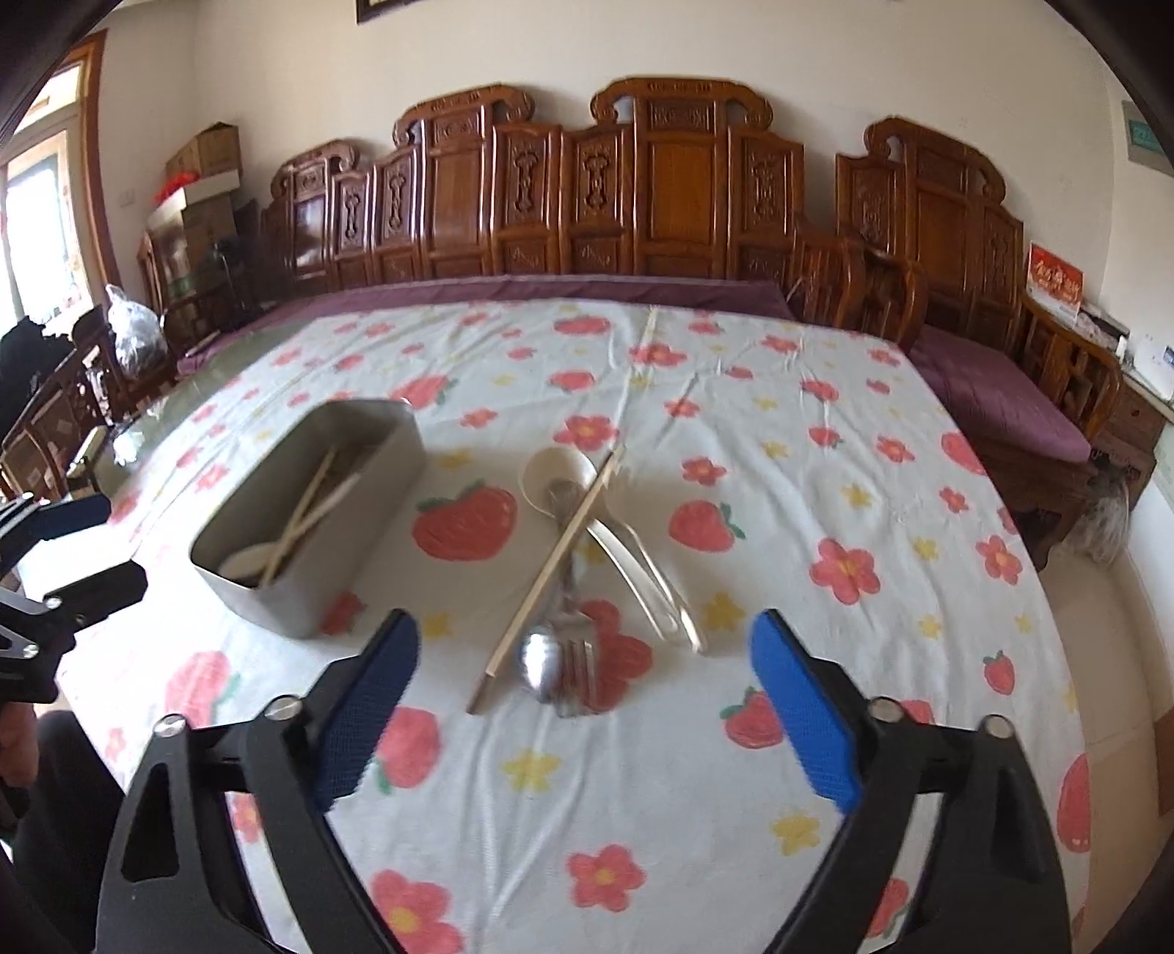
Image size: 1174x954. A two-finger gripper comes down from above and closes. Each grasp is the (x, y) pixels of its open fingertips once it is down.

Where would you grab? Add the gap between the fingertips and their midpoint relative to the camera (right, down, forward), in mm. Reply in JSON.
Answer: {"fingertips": [[511, 583], [645, 556]], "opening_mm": 86, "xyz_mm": [-3, 46, 278]}

